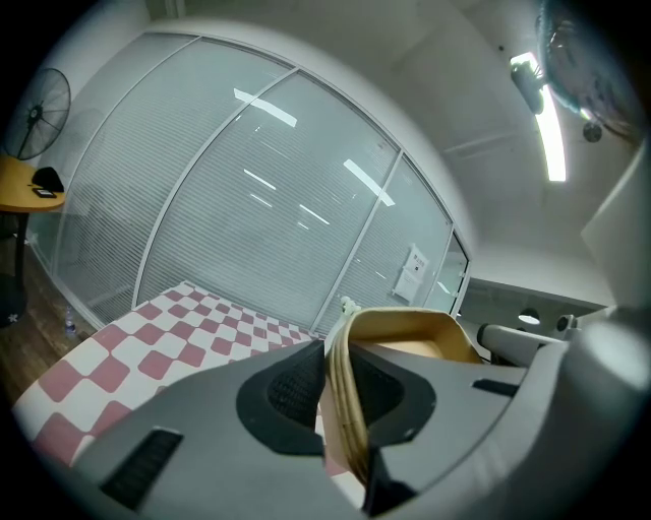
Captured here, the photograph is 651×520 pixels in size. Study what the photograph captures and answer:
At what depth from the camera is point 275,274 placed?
838mm

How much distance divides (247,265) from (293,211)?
0.393m

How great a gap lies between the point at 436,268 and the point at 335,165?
1444 mm

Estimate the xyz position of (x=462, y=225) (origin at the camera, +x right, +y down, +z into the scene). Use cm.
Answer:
(178.2, -48.8, 161.6)

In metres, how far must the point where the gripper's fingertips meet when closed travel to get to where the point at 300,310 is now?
0.864

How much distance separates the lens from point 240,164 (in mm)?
682

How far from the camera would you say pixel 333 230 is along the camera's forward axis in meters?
0.943

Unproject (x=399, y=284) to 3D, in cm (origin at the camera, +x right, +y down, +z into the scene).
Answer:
(60.9, 19.1, 122.9)

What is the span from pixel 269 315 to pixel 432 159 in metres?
2.082

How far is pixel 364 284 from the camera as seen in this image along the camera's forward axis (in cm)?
109.0

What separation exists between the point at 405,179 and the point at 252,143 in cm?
118.4

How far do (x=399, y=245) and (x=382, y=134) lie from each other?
3.104 feet

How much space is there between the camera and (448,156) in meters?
1.347

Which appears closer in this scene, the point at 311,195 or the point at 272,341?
the point at 272,341

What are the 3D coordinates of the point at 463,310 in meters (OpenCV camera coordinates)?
(5.004, 1.767, 4.425)

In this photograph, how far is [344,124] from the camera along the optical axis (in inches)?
34.46

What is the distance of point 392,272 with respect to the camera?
46.65 inches

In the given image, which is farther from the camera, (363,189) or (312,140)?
(363,189)

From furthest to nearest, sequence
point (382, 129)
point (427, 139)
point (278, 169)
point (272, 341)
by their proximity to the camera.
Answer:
point (427, 139)
point (382, 129)
point (278, 169)
point (272, 341)

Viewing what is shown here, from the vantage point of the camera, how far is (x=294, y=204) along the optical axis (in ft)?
2.728

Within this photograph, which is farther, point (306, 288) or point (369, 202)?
point (369, 202)

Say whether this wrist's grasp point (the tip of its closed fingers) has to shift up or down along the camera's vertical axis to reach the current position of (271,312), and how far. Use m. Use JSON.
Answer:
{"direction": "down", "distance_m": 0.241}

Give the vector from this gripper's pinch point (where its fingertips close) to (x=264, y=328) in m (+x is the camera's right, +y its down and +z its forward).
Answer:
(-0.312, 0.267, 0.567)

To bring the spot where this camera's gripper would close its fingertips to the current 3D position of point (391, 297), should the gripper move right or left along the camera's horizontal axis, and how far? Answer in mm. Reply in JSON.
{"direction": "right", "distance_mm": 524}

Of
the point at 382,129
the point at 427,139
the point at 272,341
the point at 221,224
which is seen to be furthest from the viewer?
the point at 427,139

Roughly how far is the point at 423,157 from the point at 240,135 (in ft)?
5.215

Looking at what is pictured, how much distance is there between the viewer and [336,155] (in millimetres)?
886
